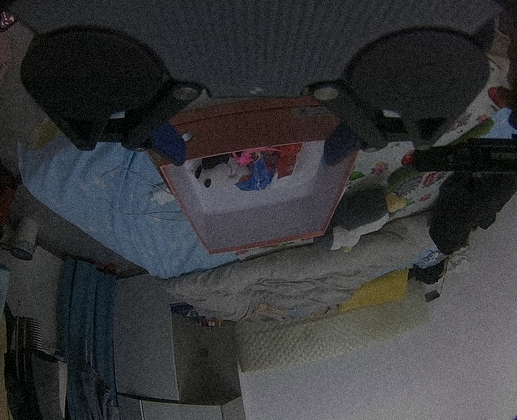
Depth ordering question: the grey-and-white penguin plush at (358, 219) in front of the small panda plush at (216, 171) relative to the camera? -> No
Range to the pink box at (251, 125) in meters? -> 0.338 metres
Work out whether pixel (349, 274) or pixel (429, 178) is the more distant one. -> Pixel (349, 274)
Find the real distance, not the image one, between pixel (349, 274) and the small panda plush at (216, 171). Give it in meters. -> 1.005 metres
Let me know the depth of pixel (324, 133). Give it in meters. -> 0.322 metres
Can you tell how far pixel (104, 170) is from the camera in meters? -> 0.433 metres
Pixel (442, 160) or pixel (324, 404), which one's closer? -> Pixel (442, 160)
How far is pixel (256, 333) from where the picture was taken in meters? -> 2.020 metres
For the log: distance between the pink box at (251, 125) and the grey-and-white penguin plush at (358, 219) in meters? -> 0.436 metres
